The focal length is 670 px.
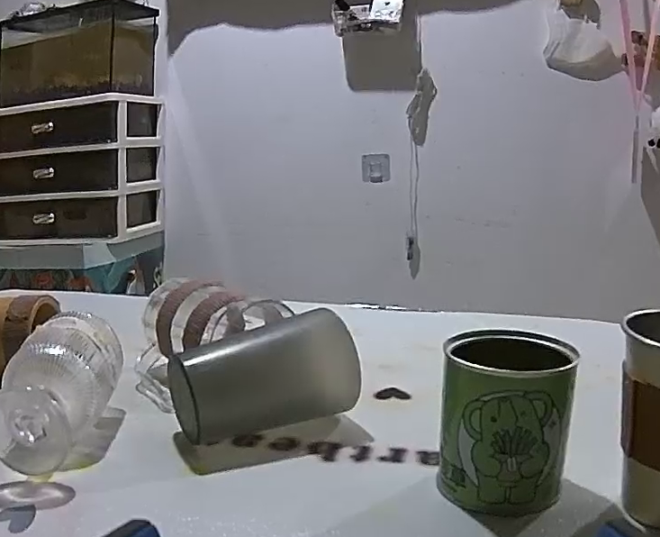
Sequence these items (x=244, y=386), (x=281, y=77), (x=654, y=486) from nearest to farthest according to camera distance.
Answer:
(x=654, y=486)
(x=244, y=386)
(x=281, y=77)

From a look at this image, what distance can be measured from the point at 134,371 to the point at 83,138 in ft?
2.70

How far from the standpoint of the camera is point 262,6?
1311 millimetres

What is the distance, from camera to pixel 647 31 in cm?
111.5

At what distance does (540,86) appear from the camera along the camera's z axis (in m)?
1.21

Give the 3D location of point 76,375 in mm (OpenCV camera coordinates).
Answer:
(-158, 62, 392)

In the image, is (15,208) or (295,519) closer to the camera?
(295,519)

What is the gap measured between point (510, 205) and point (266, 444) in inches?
37.93

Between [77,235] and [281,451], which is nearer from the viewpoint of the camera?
[281,451]

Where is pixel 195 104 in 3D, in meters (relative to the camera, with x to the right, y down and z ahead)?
(-0.287, -0.352, 1.387)

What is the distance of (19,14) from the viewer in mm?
1251

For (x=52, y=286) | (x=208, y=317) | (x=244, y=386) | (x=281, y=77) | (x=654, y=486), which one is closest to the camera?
(x=654, y=486)

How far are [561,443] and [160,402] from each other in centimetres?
29.4

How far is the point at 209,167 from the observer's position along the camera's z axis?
1404 millimetres

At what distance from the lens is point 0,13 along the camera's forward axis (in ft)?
4.78

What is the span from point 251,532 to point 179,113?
1213mm

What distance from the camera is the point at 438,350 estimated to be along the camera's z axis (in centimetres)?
59.7

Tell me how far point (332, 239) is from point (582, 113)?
1.820ft

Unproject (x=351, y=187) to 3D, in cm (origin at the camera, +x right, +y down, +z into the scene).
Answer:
(4.2, -16.2, 134.0)

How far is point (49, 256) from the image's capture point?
1.20 m

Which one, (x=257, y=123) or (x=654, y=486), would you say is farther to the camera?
(x=257, y=123)

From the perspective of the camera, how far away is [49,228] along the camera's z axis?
126.5 centimetres

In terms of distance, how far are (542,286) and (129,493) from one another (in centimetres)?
106.3
